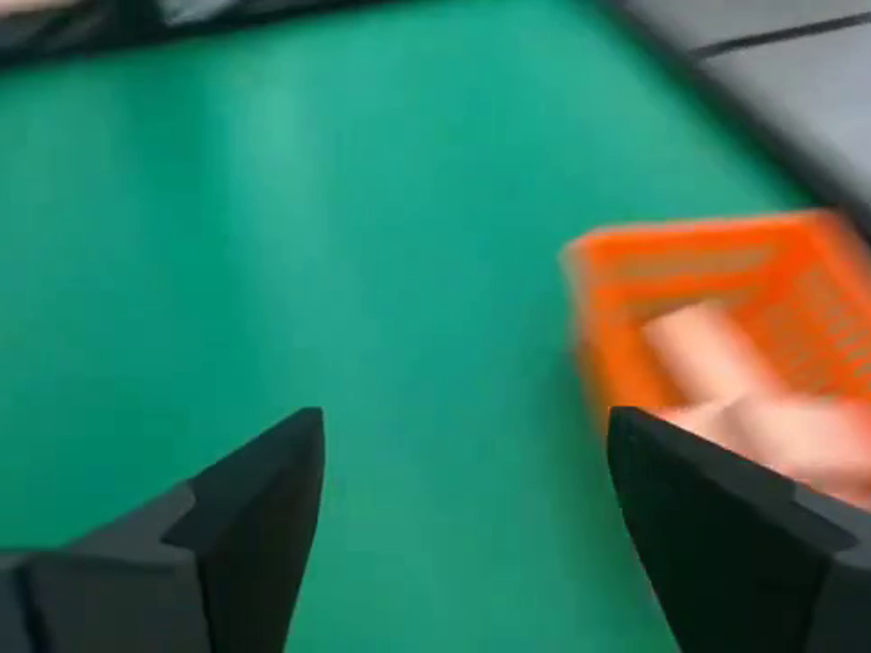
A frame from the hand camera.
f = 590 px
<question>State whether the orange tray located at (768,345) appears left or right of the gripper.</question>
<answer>Right, I think.</answer>
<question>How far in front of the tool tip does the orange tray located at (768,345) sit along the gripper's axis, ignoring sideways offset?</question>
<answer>Around 14.5 centimeters forward.</answer>
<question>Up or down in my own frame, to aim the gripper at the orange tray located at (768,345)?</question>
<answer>It's down.</answer>
